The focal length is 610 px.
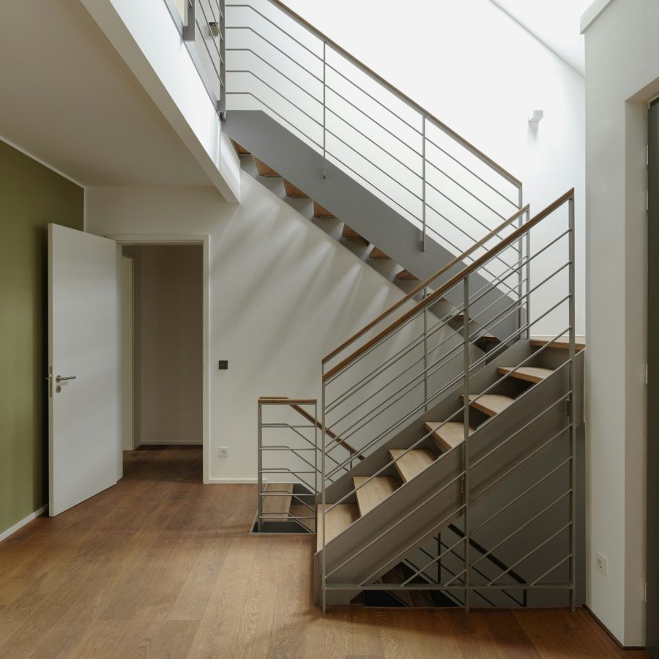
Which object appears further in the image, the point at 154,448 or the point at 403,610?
the point at 154,448

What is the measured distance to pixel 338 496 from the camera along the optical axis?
158 inches

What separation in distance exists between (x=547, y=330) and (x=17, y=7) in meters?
4.59

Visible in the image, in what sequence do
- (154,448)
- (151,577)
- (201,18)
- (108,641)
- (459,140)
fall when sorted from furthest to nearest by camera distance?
(154,448) > (201,18) > (459,140) > (151,577) > (108,641)

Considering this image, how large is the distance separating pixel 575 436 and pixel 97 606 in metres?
2.50

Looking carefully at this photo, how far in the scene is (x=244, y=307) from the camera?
17.8 ft

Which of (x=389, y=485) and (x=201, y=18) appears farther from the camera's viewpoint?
(x=201, y=18)

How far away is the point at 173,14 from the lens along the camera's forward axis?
2.89m

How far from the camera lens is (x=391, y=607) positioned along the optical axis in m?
3.00

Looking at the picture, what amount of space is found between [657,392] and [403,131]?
148 inches

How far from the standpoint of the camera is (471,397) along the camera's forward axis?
12.4 feet

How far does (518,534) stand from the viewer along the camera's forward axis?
4.63 meters

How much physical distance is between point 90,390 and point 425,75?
402 cm

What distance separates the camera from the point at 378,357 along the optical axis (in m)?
5.36

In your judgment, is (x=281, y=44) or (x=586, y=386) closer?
(x=586, y=386)

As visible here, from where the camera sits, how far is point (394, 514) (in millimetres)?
3014

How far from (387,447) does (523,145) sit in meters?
3.20

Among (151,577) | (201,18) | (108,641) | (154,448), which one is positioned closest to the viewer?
(108,641)

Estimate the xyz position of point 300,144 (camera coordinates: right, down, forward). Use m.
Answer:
(-0.21, -1.33, 4.41)

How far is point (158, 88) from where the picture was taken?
2.77 meters

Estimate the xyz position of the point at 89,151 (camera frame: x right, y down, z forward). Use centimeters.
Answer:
(-170, -126, 435)

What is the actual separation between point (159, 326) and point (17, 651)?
5098 mm

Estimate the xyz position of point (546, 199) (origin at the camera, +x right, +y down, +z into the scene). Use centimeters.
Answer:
(194, -116, 550)
